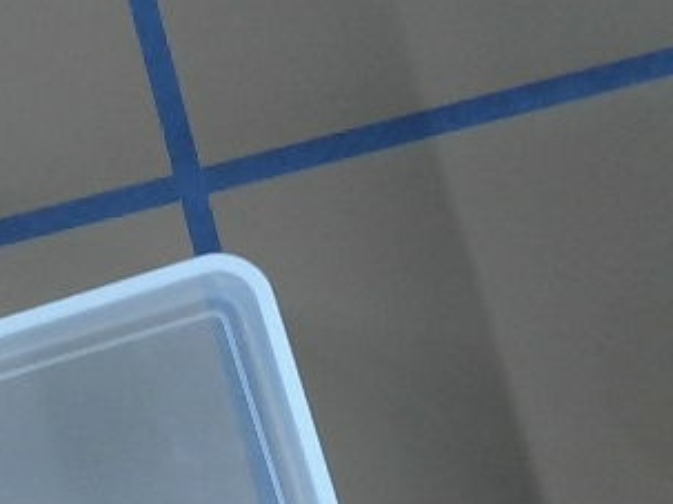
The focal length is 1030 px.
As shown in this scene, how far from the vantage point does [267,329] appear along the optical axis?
0.363m

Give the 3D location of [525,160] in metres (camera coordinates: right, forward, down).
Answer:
(0.066, 0.377, -0.032)

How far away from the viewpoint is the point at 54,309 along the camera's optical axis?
0.356m

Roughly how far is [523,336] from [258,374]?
0.094 metres

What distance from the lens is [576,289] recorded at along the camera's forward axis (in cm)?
37.7

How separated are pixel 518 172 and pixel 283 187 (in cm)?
8.3

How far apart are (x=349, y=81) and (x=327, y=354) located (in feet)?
0.319

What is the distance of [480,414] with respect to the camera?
37.2 cm

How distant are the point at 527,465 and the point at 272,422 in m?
0.091

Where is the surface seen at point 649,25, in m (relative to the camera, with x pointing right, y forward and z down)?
(0.109, 0.383, -0.080)

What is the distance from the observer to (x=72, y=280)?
1.173 feet

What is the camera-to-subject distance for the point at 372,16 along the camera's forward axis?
374 mm

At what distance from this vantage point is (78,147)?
0.361 meters

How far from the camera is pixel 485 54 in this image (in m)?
0.377

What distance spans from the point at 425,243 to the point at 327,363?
0.055m

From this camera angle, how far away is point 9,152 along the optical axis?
0.359 meters

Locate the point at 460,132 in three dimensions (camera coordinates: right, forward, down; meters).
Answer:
(0.043, 0.375, -0.042)

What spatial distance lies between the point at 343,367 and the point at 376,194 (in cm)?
6.3
